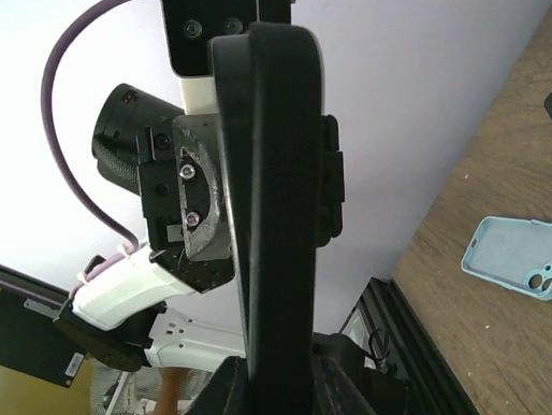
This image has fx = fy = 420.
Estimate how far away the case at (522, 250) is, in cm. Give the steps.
True size ≈ 7.7 cm
Edges: (510, 288), (533, 221)
Size in pixels = √((533 - 510)² + (288 - 221)²) = 71 px
Depth = focal length · true size / size in pixels = 420 · 7.7 / 71 = 45.5 cm
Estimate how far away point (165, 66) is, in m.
0.689
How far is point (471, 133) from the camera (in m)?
0.730
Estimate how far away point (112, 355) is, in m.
0.484
